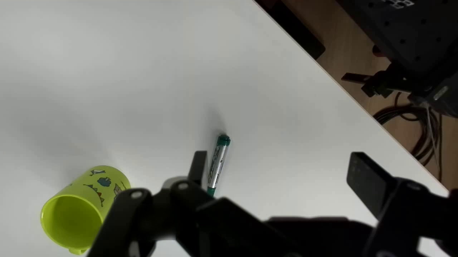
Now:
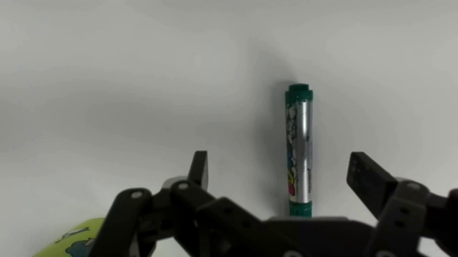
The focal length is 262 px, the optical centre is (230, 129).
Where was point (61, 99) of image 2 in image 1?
[104, 102]
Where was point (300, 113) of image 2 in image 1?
[221, 150]
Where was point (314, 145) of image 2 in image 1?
[224, 164]
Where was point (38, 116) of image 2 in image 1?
[88, 107]
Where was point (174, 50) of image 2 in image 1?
[171, 99]
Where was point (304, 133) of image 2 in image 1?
[220, 158]
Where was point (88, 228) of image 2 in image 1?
[104, 171]
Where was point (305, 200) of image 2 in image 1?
[213, 186]
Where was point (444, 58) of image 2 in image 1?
[292, 143]
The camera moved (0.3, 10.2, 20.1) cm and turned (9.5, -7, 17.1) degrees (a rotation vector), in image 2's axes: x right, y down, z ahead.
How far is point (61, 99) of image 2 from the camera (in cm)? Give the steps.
In image 1: (104, 102)
Lens distortion: small
Without the rotation = (104, 102) rotated by (-9.5, 7, -17.1) degrees = (144, 177)
Shift in x = 144 − 61 = 83 px
Pixels from centre = 144 − 230 = -86 px
Depth = (focal length × move right − pixels from centre × move ahead) / shift = (262 × 0.3 − (-86) × 20.1) / 83 = (78.6 − (-1728.6)) / 83 = 1807.2 / 83 = 21.8 cm
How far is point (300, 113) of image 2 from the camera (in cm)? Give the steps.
In image 1: (221, 150)
Lens distortion: small
Without the rotation = (221, 150) rotated by (-9.5, 7, -17.1) degrees = (266, 191)
Shift in y = 191 − 113 = 78 px
Pixels from centre = 191 − 129 = 62 px
Depth = (focal length × move down − pixels from centre × move ahead) / shift = (262 × 10.2 − 62 × 20.1) / 78 = (2672.4 − 1246.2) / 78 = 1426.2 / 78 = 18.3 cm
